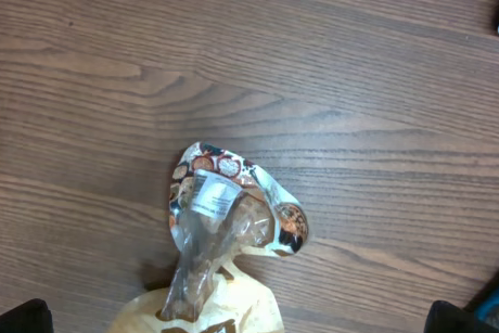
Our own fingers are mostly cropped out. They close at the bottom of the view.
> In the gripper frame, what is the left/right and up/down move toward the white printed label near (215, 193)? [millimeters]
It's 14mm left and 53mm down in the gripper's frame.
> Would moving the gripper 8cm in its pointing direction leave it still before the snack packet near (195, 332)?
Yep
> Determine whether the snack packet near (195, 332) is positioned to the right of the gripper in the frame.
Nope
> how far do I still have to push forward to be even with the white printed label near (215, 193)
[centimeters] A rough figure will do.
About 19cm along the axis.
